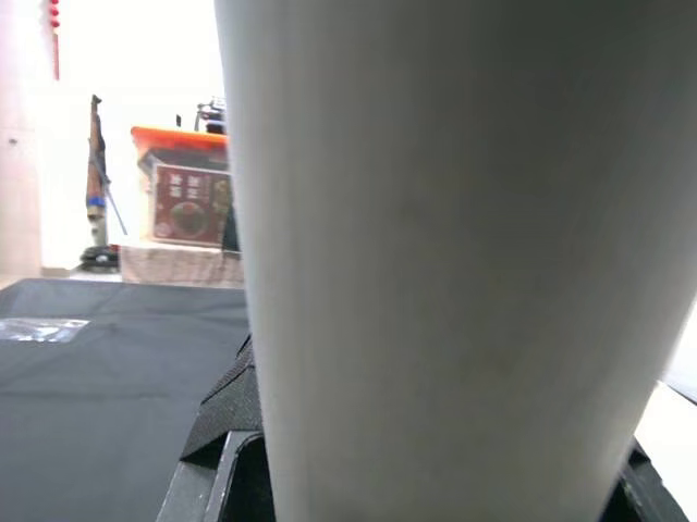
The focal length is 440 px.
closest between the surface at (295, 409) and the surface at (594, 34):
The surface at (594, 34).
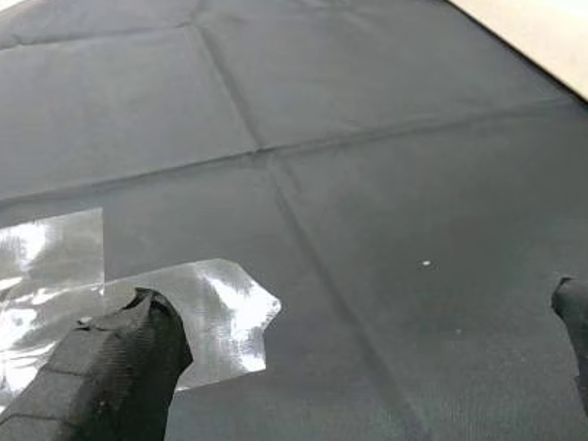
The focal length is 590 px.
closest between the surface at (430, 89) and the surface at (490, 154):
The surface at (490, 154).
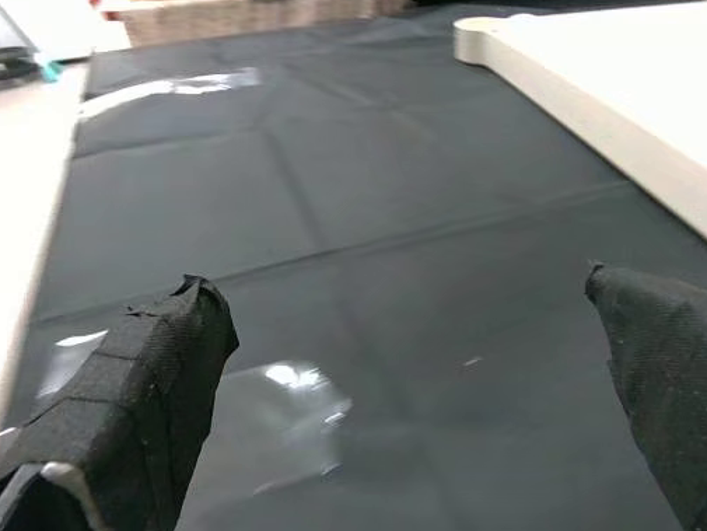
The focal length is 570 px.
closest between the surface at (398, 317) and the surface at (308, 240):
The surface at (398, 317).
